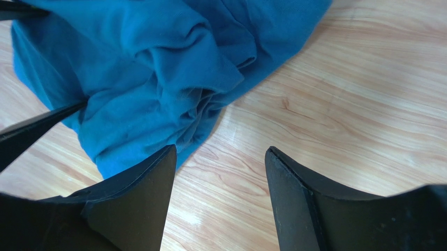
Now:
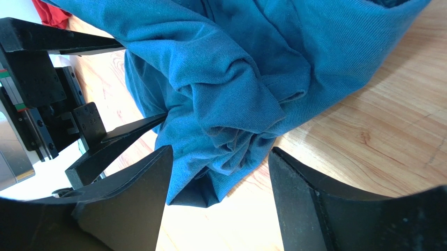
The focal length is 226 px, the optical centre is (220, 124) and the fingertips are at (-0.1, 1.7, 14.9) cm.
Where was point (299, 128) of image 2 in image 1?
[234, 105]
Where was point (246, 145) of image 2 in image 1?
[200, 116]
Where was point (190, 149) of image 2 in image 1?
[139, 130]
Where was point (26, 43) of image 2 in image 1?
out of view
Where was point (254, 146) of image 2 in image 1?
[203, 119]
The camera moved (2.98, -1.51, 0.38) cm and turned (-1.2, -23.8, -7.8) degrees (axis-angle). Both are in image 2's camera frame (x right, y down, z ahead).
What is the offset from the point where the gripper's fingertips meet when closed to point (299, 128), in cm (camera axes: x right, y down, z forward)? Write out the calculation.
Same point in image 1: (234, 105)
Lens distortion: small
Without the rotation = (234, 105) rotated by (1.2, 23.8, 7.8) degrees = (340, 107)
Disparity in x = 340 − 299 = 41 px
Pixels from centre = 340 − 220 = 120 px
Depth = (focal length × move right − pixels from centre × move ahead) ÷ disparity = (226 × 2.98 − 120 × 0.38) ÷ 41 = (673.48 − 45.6) ÷ 41 = 627.88 ÷ 41 = 15.3 cm
Right of the camera = (x − centre x) × depth ÷ focal length = (299 − 220) × 15.3 ÷ 226 = 5.3 cm
Down from the camera = (y − centre y) × depth ÷ focal length = (128 − 124) × 15.3 ÷ 226 = 0.3 cm
From the fingertips = (right, down, depth) − fingertips = (5.3, 0.3, 15.3) − (-0.1, 1.7, 14.9) = (5.4, -1.4, 0.4) cm
Is that point where the fingertips would close? no
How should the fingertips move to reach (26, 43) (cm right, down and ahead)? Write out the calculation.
Same point in image 1: out of view, so can't triangulate
Depth by eye ≈ 15.5 cm
Right of the camera ≈ -13.5 cm
Down from the camera ≈ -5.7 cm
From the fingertips = (right, down, depth) − fingertips = (-13.5, -5.7, 15.5) − (-0.1, 1.7, 14.9) = (-13.4, -7.4, 0.6) cm
Is that point where the fingertips would close? no
